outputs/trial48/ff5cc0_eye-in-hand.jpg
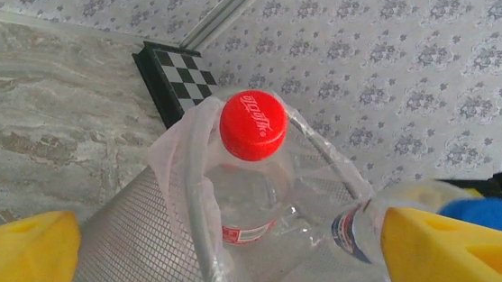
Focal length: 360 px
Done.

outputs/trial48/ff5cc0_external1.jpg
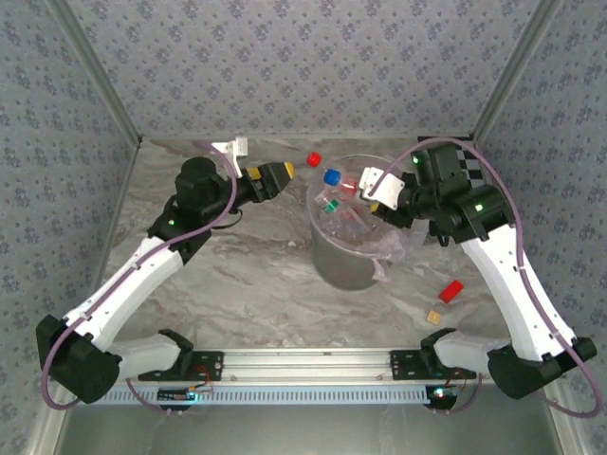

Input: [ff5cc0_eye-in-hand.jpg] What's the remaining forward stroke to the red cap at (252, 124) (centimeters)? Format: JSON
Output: {"value_cm": 6.2}
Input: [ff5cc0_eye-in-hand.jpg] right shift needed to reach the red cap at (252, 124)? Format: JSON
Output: {"value": true}
